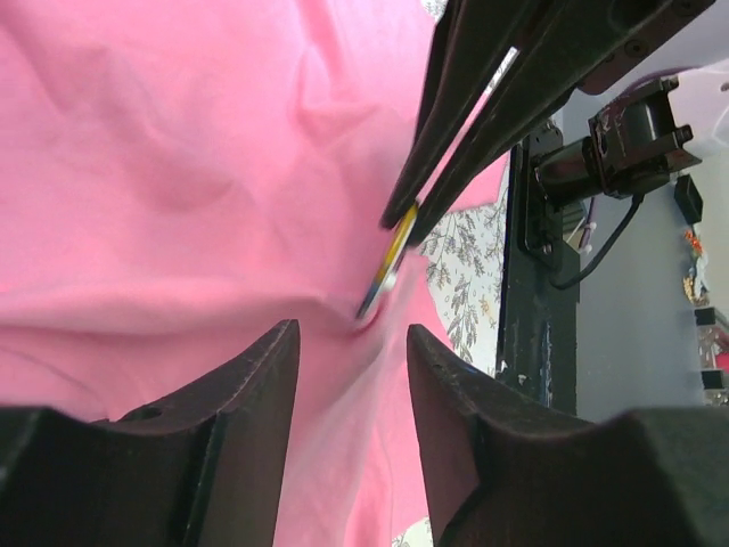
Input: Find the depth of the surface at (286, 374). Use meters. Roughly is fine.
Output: ~0.12 m.
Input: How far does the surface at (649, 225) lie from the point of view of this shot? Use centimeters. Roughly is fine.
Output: ~69 cm.
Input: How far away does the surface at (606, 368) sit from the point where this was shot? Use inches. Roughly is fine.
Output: ~20 in.
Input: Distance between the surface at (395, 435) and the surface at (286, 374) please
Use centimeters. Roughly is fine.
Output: ~20 cm.
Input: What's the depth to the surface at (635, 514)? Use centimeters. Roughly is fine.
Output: ~3 cm.
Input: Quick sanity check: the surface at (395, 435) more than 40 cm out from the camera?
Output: No.
